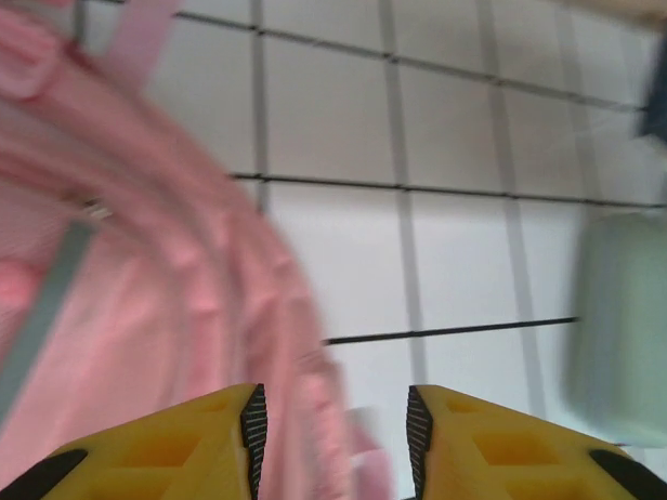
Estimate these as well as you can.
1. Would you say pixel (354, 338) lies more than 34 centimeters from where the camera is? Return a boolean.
false
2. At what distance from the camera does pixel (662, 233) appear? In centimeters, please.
roughly 34.8 centimeters
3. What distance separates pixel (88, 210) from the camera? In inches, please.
roughly 6.7 inches
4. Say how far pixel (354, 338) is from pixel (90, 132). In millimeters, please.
roughly 179 millimeters
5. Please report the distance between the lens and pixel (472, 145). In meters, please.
roughly 0.333 meters
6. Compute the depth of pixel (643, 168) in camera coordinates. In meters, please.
roughly 0.420 meters
